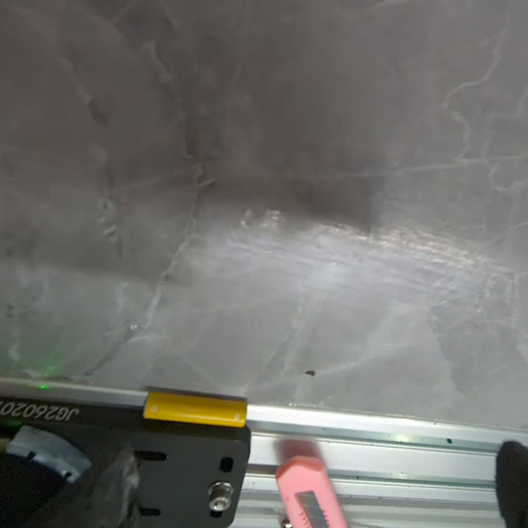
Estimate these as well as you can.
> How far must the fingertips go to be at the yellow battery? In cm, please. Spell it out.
nine centimetres
